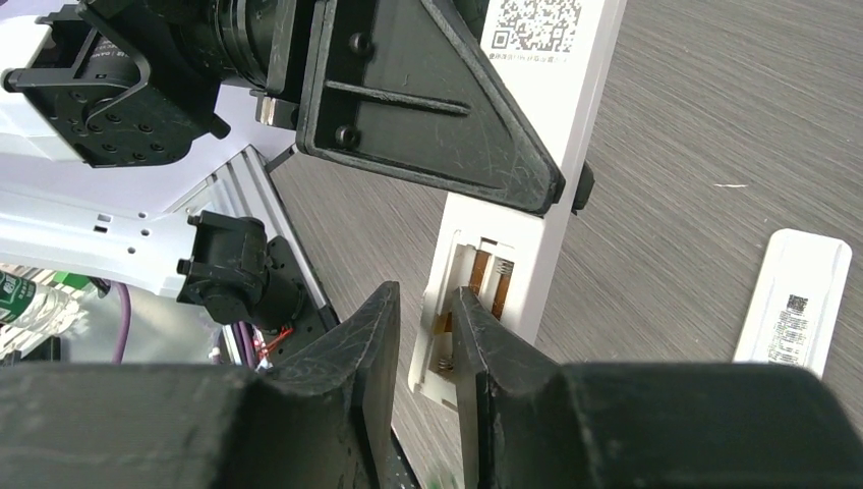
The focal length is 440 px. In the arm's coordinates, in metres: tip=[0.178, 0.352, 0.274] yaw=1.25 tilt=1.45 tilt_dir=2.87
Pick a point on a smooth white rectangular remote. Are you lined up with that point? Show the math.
Smooth white rectangular remote: at (789, 325)
Going straight down, the gripper lands at: (425, 295)
Offset right in the image: about 0.177 m
Offset up in the image: about 0.050 m, after correcting for the viewing angle (in raw pixels, the point is below the landing spot)
Image right, in the arm's axes = (cos(yaw), sin(yaw)) = (cos(1.25), sin(1.25)) = (0.315, 0.949)
Image up, in the arm's axes = (-sin(yaw), cos(yaw)) = (-0.949, 0.315)
Move = offset right * image right + offset up * image up = 0.177 * (0.315, 0.949) + 0.050 * (-0.949, 0.315) = (0.008, 0.184) m
New position = tip + move = (0.178, 0.352) + (0.008, 0.184) = (0.186, 0.536) m
Length of the move = sqrt(0.008^2 + 0.184^2) = 0.184 m
Lined up (within 0.02 m)? 0.184 >= 0.02, so no
